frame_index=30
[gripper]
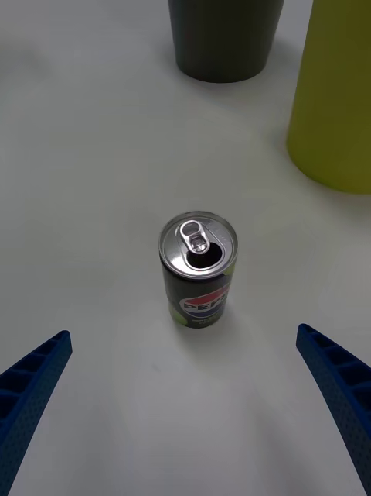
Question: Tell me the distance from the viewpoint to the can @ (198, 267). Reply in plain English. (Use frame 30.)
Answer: The can @ (198, 267) appears at a camera distance of 18.6 cm.

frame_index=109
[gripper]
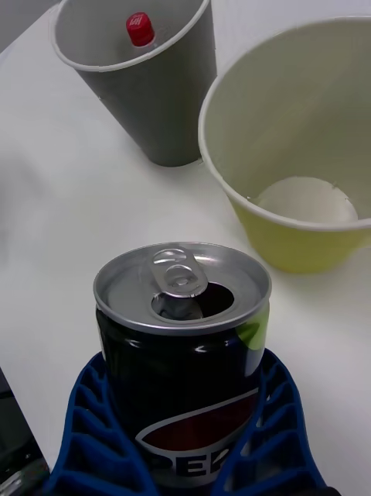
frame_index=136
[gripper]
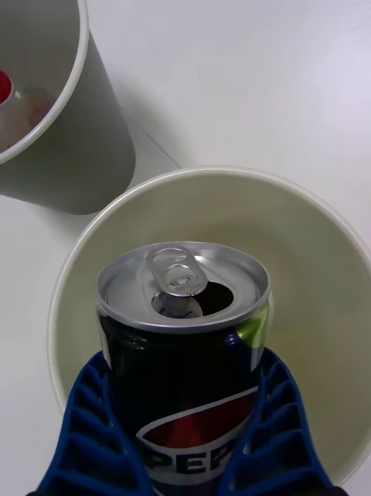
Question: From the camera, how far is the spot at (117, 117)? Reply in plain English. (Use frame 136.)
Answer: The distance between the lens and the spot at (117, 117) is 32.9 cm.

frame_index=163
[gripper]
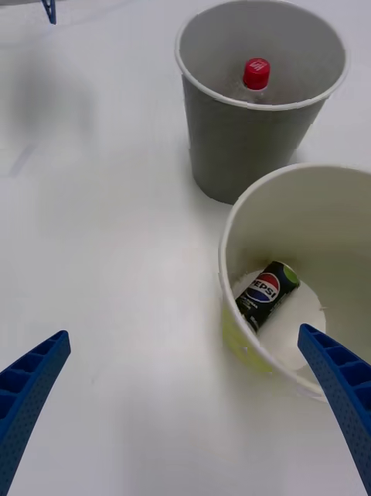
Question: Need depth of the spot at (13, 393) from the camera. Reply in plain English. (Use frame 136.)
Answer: The distance between the lens and the spot at (13, 393) is 41.0 cm.

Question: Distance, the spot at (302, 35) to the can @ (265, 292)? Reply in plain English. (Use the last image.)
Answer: The can @ (265, 292) lies at a distance from the spot at (302, 35) of about 33.8 cm.

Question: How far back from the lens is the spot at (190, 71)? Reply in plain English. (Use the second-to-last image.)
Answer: The spot at (190, 71) has a depth from the camera of 43.4 cm.

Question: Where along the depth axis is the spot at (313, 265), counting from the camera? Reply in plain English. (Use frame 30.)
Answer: From where the picture was taken, the spot at (313, 265) is about 29.6 cm away.

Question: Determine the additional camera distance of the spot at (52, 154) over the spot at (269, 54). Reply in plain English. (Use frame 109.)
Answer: From the viewpoint, the spot at (52, 154) is farther than the spot at (269, 54) by approximately 32.7 cm.

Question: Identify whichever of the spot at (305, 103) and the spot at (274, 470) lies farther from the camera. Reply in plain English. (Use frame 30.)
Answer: Of the spot at (305, 103) and the spot at (274, 470), the one sitting further away is the spot at (305, 103).

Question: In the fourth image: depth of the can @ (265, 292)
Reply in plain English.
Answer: The distance between the camera and the can @ (265, 292) comes out to 42.0 cm.

